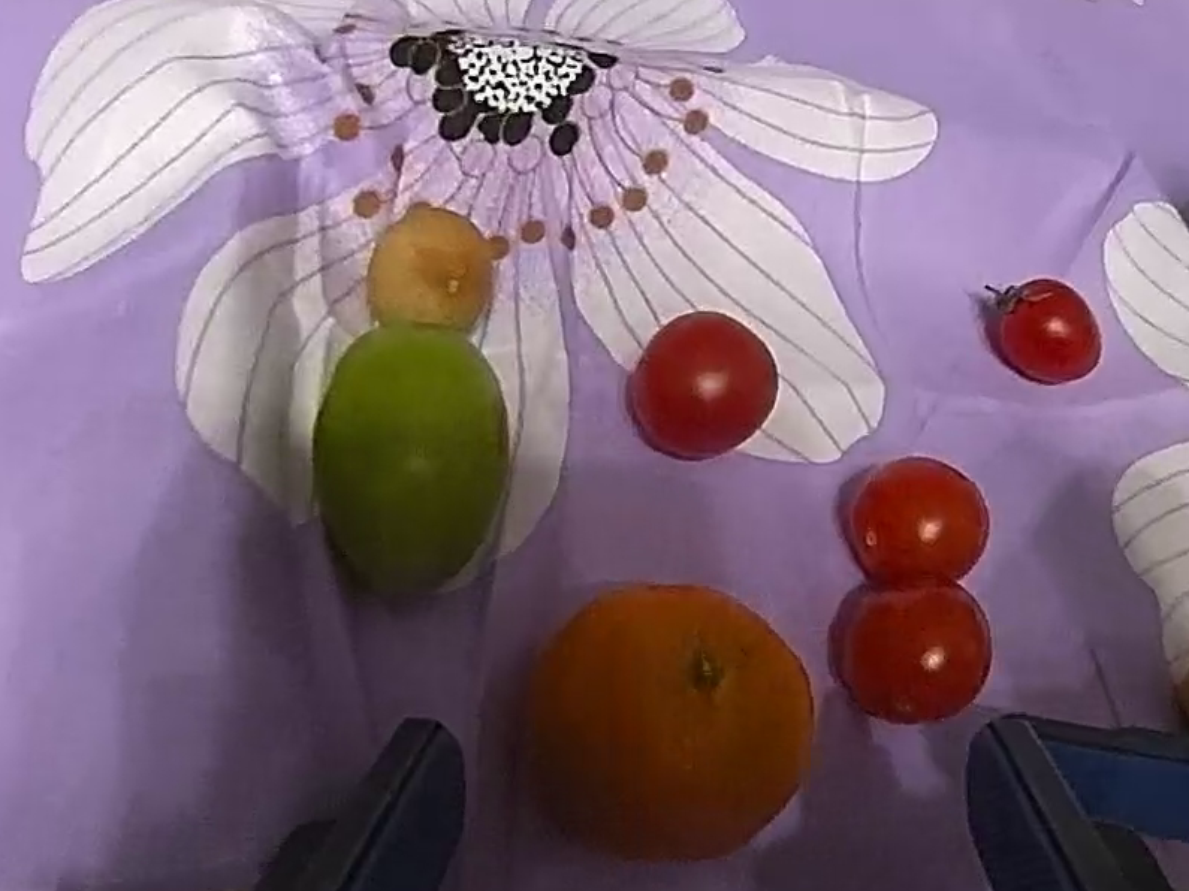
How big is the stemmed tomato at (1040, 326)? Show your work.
Actual size ~ 2.9 cm
Endpoints: (1028, 281), (1058, 385)
Size in pixels = sqrt((1058 - 1028)**2 + (385 - 281)**2) = 108 px
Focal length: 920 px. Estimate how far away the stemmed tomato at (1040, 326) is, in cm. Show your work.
Depth = focal length * actual size / size in pixels = 920 * 2.9 / 108 = 24.7 cm
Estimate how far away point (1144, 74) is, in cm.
43.1
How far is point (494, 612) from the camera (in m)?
0.15
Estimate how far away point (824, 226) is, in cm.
23.1
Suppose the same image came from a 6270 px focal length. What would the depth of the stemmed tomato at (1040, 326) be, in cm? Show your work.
Depth = focal length * actual size / size in pixels = 6270 * 2.9 / 108 = 168.4 cm
